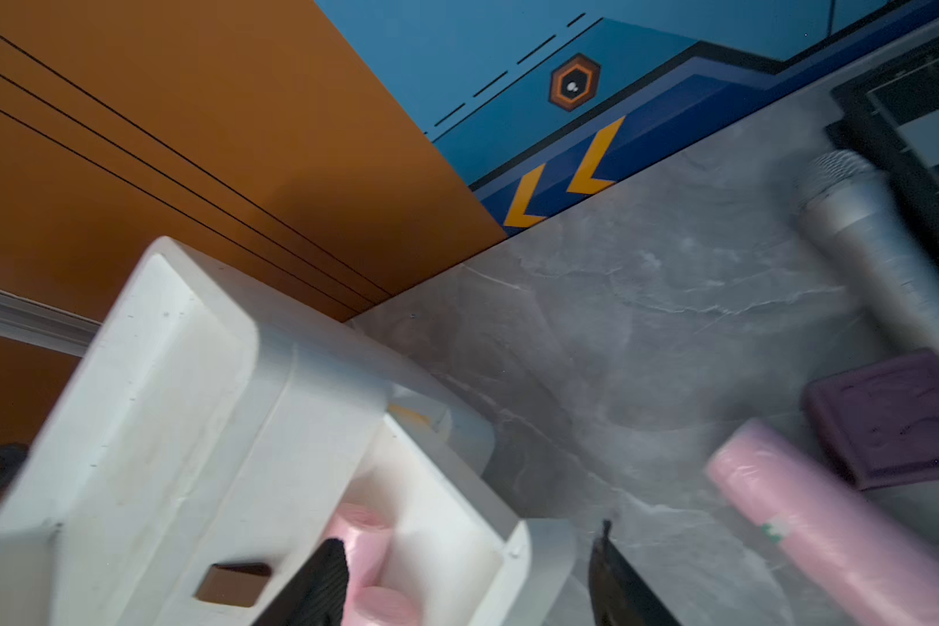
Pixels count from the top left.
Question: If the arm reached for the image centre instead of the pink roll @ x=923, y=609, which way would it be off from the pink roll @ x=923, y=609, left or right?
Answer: left

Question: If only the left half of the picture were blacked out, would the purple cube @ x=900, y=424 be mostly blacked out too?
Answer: no

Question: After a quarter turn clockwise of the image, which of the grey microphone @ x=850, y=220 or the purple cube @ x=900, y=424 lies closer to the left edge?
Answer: the purple cube

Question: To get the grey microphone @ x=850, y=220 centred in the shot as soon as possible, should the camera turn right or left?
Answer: right

